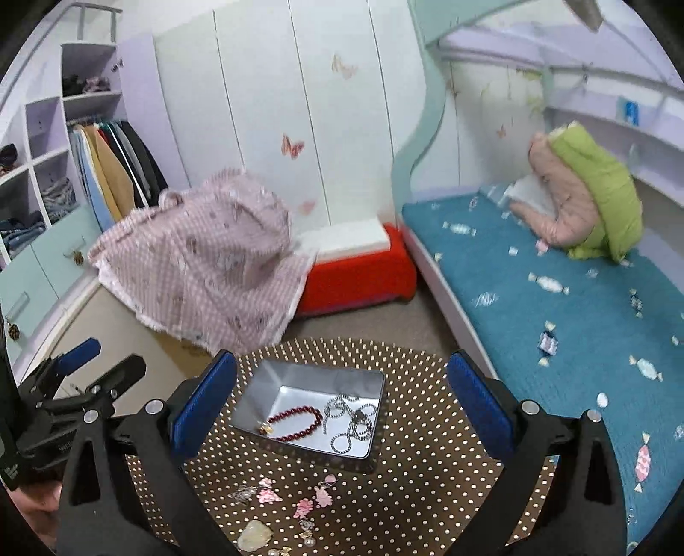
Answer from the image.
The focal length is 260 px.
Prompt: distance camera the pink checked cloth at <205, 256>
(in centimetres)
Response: 78.6 cm

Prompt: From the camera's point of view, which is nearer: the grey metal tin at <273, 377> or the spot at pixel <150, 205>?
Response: the grey metal tin at <273, 377>

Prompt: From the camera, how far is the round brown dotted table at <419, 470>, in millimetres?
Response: 208 mm

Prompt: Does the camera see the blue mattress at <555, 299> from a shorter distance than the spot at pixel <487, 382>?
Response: no

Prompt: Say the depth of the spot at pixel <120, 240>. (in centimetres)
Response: 76.2 cm

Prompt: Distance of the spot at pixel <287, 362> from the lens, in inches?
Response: 11.0 in

